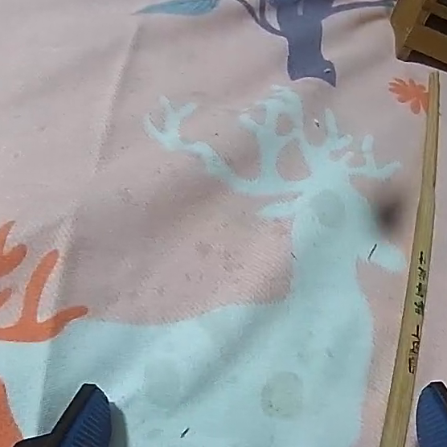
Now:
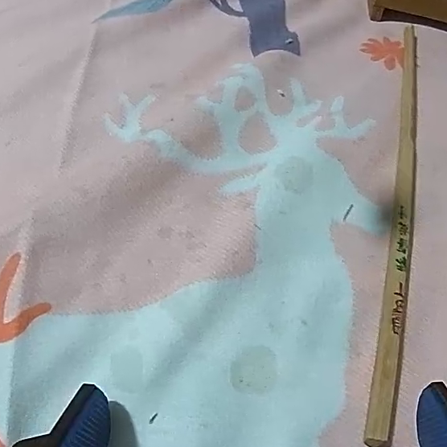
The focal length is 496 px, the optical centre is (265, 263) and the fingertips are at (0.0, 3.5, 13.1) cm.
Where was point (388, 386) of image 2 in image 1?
[401, 421]
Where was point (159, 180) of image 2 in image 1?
[202, 194]
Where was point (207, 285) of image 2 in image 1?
[244, 308]
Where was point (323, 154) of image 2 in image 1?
[354, 191]
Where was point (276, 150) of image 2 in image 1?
[310, 181]
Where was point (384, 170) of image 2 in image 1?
[406, 215]
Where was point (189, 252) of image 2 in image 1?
[226, 272]
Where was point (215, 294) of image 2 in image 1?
[250, 318]
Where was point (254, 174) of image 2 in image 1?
[289, 201]
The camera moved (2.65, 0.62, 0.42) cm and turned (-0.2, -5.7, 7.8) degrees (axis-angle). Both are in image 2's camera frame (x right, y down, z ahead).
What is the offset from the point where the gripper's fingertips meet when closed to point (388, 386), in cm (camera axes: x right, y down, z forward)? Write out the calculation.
In image 1: (401, 421)
Lens distortion: large, but it has little effect on this depth
Corrected for the turn = (401, 421) rotated by (0.2, 5.7, -7.8) degrees = (477, 401)
Shift in x = 477 - 388 = 89 px
Pixels from centre = 477 - 265 = 212 px
Depth = (focal length · move right - pixels from centre · move ahead) / shift = (496 · 2.65 - 212 · 0.42) / 89 = (1314.4 - 89.04) / 89 = 1225.36 / 89 = 13.8 cm
Right of the camera ≈ 3.6 cm
Down from the camera ≈ 3.6 cm
From the fingertips = (right, down, depth) - fingertips = (3.6, 3.6, 13.8) - (0.0, 3.5, 13.1) = (3.6, 0.1, 0.7) cm
Would closing now pinch that exact spot? maybe
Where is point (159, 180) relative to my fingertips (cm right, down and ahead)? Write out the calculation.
In image 1: (202, 194)
Lens distortion: small
Corrected for the turn = (202, 194) rotated by (0.2, 5.7, -7.8) degrees = (243, 199)
Shift in x = 243 - 159 = 84 px
Pixels from centre = 243 - 265 = -22 px
Depth = (focal length · move right - pixels from centre · move ahead) / shift = (496 · 2.65 - (-22) · 0.42) / 84 = (1314.4 - (-9.24)) / 84 = 1323.64 / 84 = 15.8 cm
Right of the camera = (x - centre x) · depth / focal length = (159 - 265) · 15.8 / 496 = -3.4 cm
Down from the camera = (y - centre y) · depth / focal length = (180 - 263) · 15.8 / 496 = -2.6 cm
From the fingertips = (right, down, depth) - fingertips = (-3.4, -2.6, 15.8) - (0.0, 3.5, 13.1) = (-3.4, -6.1, 2.7) cm
Would closing now pinch that exact spot? no
